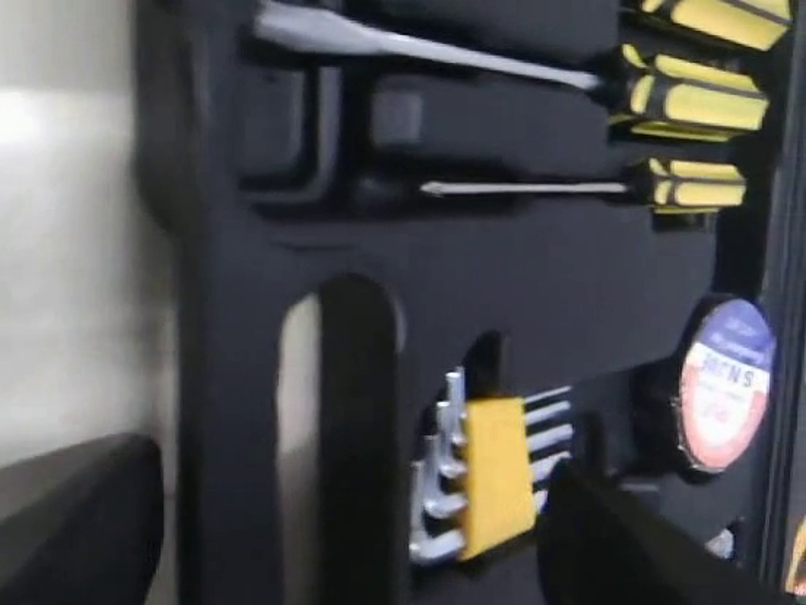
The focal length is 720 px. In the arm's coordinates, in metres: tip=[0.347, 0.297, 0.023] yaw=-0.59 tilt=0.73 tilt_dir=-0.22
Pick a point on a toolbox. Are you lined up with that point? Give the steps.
Toolbox: at (222, 439)
Where the gripper would land if lowered vertically: (269, 487)
Error right in the image ≈ -0.022 m
Error up in the image ≈ 0.017 m
Image right, in the arm's axes = (cos(yaw), sin(yaw)) = (cos(-0.59), sin(-0.59)) = (0.831, -0.556)
Image up, in the arm's axes = (-sin(yaw), cos(yaw)) = (0.556, 0.831)
Move = error right · image right + error up · image up = -0.022 · (0.831, -0.556) + 0.017 · (0.556, 0.831) = (-0.009, 0.026) m
Goal = tip + move = (0.347, 0.297) + (-0.009, 0.026) = (0.338, 0.323) m
Distance to move = √((-0.009)² + 0.026²) = 0.028 m
Lined up (within 0.02 m)? 0.028 ≥ 0.02, so no
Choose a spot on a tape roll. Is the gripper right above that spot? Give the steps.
Tape roll: at (726, 382)
Where the gripper would land if lowered vertically: (269, 487)
Error right in the image ≈ 0.144 m
Error up in the image ≈ 0.009 m
Image right, in the arm's axes = (cos(yaw), sin(yaw)) = (cos(-0.59), sin(-0.59)) = (0.831, -0.556)
Image up, in the arm's axes = (-sin(yaw), cos(yaw)) = (0.556, 0.831)
Move = error right · image right + error up · image up = 0.144 · (0.831, -0.556) + 0.009 · (0.556, 0.831) = (0.125, -0.073) m
Goal = tip + move = (0.347, 0.297) + (0.125, -0.073) = (0.472, 0.224) m
Distance to move = √(0.125² + (-0.073)²) = 0.145 m
Lined up (within 0.02 m)? 0.145 ≥ 0.02, so no
